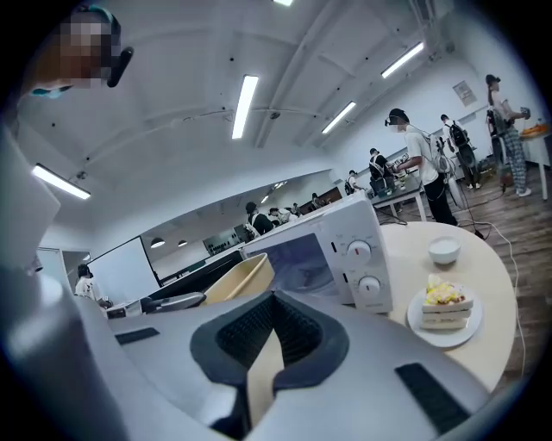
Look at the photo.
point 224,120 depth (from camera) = 2.230 m
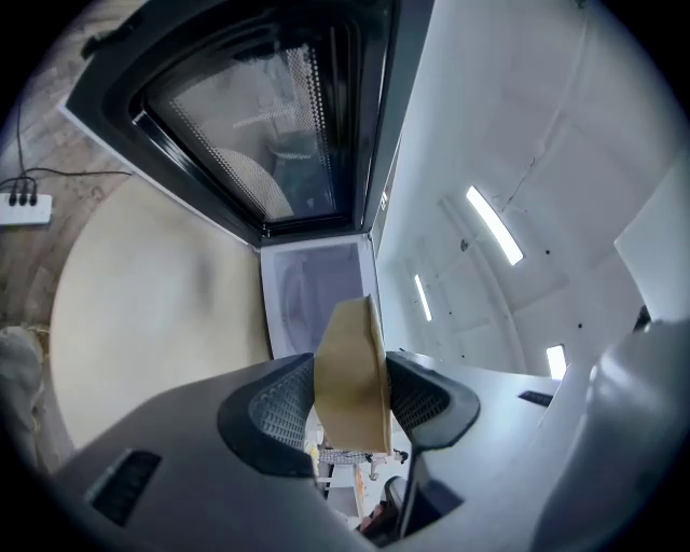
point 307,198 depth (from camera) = 0.209 m
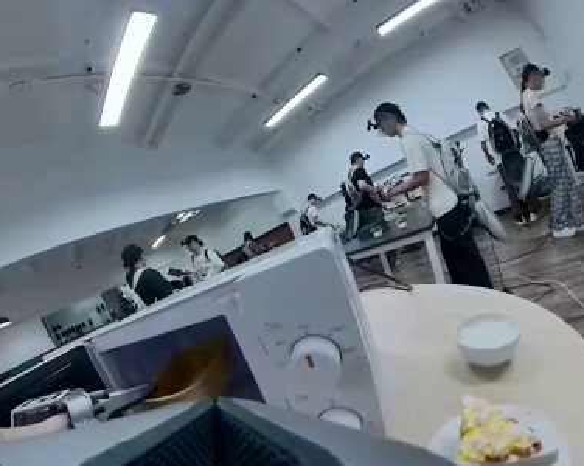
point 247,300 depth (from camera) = 0.180 m
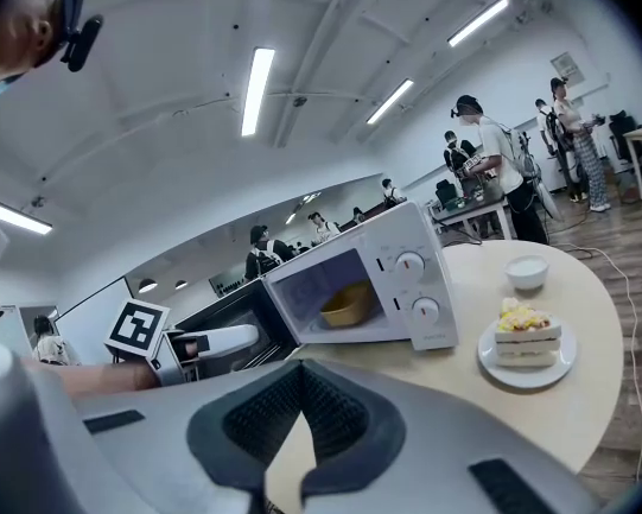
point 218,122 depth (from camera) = 2.245 m
